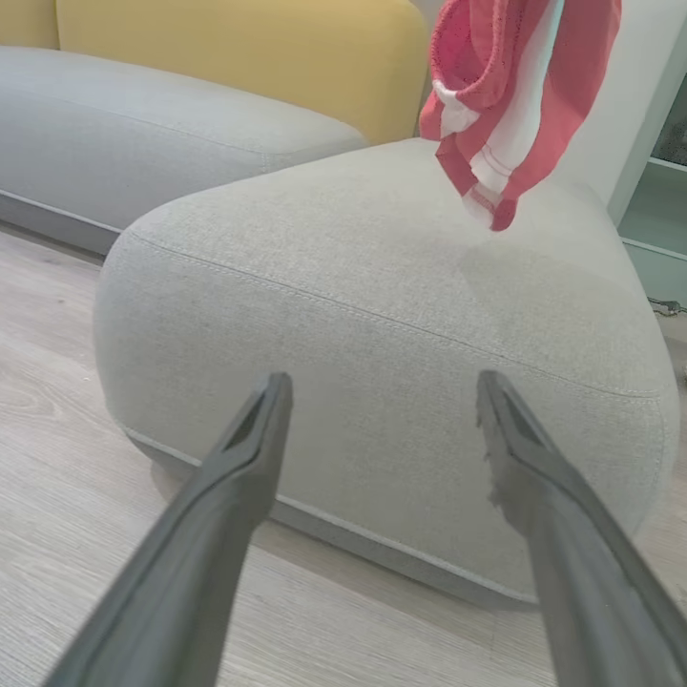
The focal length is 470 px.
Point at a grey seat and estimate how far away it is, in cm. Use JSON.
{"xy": [382, 286], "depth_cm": 42.8}
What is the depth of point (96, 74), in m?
1.124
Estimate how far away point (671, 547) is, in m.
0.703
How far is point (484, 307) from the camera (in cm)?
42.0
